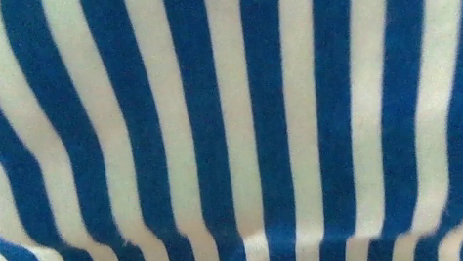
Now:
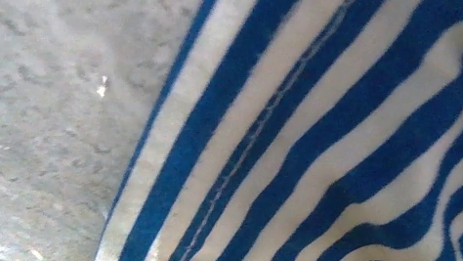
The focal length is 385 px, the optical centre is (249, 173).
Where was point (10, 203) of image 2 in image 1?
out of view
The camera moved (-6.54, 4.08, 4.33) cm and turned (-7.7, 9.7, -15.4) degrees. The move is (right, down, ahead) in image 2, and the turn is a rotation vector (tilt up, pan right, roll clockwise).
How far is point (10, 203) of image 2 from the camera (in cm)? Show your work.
Match in image 1: out of view, so can't triangulate
Estimated depth: about 7.5 cm
